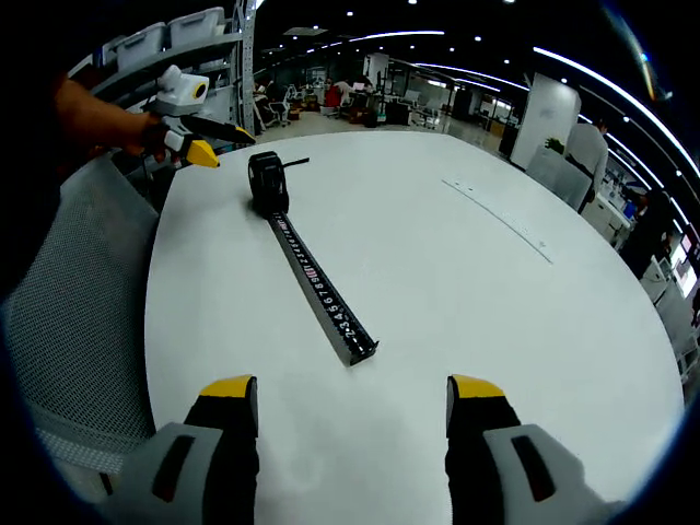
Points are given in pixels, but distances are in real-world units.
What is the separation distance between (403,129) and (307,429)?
195.15 inches

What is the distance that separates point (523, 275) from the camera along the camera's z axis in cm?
27.6

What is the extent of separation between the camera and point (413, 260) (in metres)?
0.274

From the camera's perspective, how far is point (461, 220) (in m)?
0.355

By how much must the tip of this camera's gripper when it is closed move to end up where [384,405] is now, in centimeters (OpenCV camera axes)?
(1.9, 4.3, 3.2)

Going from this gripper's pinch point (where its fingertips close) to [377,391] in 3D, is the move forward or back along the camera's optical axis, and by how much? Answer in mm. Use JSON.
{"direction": "forward", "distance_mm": 40}

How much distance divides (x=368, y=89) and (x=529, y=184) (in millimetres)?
4863

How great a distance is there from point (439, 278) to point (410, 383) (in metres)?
0.130

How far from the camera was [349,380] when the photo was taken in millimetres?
170

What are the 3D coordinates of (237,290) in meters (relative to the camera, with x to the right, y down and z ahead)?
(-0.122, 0.021, 0.221)

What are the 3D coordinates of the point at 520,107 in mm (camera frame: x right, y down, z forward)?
(3961, -3900, 3391)

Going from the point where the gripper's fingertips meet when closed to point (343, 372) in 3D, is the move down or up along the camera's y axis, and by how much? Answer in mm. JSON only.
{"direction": "down", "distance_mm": 21}

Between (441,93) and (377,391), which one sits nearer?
(377,391)

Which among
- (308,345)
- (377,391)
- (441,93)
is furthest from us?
(441,93)

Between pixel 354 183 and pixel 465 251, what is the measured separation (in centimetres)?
23.3

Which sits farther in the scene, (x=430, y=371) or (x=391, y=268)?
(x=391, y=268)

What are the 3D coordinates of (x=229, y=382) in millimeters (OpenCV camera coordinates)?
(-54, 48, 81)

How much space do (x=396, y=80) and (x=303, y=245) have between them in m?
6.387

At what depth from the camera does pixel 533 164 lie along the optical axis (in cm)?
108.8

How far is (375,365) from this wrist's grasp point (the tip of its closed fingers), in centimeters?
5.9

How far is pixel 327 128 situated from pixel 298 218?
4.010m

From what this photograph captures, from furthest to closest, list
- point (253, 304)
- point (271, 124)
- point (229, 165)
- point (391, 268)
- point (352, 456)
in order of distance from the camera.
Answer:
point (271, 124), point (229, 165), point (391, 268), point (253, 304), point (352, 456)

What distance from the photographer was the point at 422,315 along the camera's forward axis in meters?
0.219

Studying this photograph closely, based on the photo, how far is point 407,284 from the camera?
0.246 m

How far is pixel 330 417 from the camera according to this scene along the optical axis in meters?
0.148

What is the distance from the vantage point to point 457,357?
18.9 cm

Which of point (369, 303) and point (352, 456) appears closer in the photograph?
point (352, 456)
